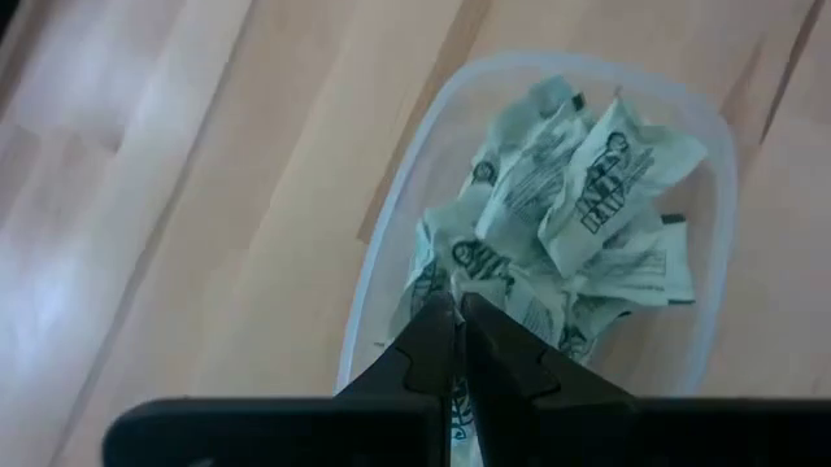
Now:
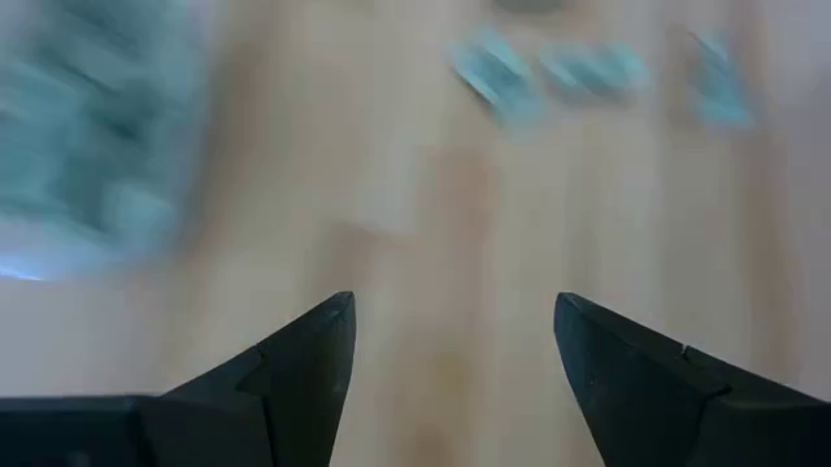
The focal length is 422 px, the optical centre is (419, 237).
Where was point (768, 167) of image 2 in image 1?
out of view
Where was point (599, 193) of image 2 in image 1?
out of view
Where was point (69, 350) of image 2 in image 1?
out of view
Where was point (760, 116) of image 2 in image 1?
out of view
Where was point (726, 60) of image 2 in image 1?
out of view
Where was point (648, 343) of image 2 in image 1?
on the gripper
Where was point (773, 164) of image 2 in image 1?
out of view
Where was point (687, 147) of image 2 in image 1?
out of view
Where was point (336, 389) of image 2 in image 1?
on the gripper
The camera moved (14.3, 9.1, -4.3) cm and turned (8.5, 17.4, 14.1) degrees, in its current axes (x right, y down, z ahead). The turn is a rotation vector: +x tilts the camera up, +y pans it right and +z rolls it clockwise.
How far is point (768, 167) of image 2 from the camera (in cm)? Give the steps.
In image 1: out of view, so can't triangulate
Depth by eye ≈ 24.1 cm
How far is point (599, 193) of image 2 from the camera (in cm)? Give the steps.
In image 1: out of view, so can't triangulate
Depth by eye ≈ 22.8 cm
